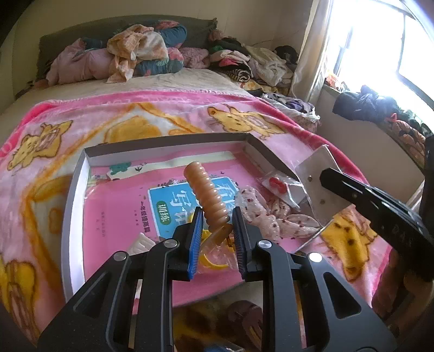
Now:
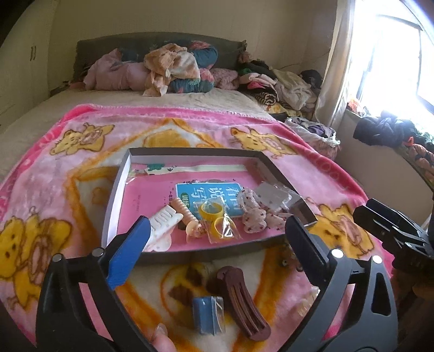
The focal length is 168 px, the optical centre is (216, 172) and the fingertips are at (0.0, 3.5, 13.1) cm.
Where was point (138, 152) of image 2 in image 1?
[97, 151]
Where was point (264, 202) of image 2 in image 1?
[267, 201]
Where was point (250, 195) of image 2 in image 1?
[252, 195]
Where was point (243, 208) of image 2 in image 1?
[246, 216]
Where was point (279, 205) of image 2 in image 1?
[286, 203]
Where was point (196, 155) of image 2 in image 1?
[170, 146]
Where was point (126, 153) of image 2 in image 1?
[82, 155]
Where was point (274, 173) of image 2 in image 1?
[270, 160]
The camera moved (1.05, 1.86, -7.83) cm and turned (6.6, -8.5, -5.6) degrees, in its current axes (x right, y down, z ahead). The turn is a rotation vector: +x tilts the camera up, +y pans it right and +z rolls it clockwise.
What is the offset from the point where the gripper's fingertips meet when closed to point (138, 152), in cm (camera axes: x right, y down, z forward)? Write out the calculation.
Match in image 1: (97, 151)
Lens distortion: too large to triangulate
Depth by eye ≈ 31.4 cm
Right of the camera ≈ -15.9 cm
Down from the camera ≈ -4.0 cm
From the fingertips = (right, down, depth) − fingertips = (-15.9, -4.0, 31.4) − (0.0, 3.5, 13.1) = (-15.9, -7.5, 18.3) cm
Between the fingers? no
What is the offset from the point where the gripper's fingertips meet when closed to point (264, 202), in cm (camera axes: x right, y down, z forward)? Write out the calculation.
Match in image 1: (267, 201)
Lens distortion: small
Corrected for the turn = (267, 201) rotated by (-6.6, 8.5, 5.6) degrees = (293, 230)
Shift in x = 293 − 264 = 29 px
Pixels from centre = 293 − 216 = 77 px
Depth = (focal length × move right − pixels from centre × move ahead) ÷ shift = (168 × 1.05 − 77 × (-7.83)) ÷ 29 = (176.4 − (-602.91)) ÷ 29 = 779.31 ÷ 29 = 26.9 cm
Right of the camera ≈ 8.0 cm
Down from the camera ≈ 5.0 cm
From the fingertips = (right, down, depth) − fingertips = (8.0, 5.0, 26.9) − (0.0, 3.5, 13.1) = (8.0, 1.5, 13.8) cm
Between the fingers? no
